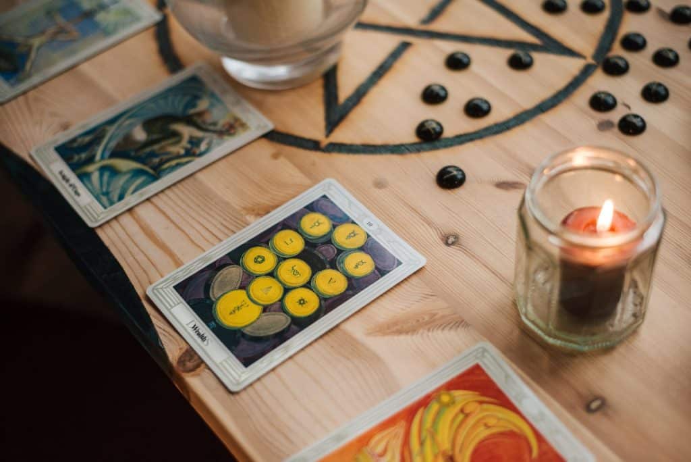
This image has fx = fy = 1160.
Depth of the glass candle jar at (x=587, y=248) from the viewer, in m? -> Depth: 0.455 m.
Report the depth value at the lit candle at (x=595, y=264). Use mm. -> 459 mm, roughly.
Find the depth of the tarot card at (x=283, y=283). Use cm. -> The camera is 52.2 cm from the tarot card at (x=283, y=283).
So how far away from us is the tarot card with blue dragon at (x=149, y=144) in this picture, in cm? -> Maybe 59.0 cm.
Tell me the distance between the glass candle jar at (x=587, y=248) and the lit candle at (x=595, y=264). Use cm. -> roughly 0.9 cm
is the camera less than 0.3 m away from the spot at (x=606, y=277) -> No
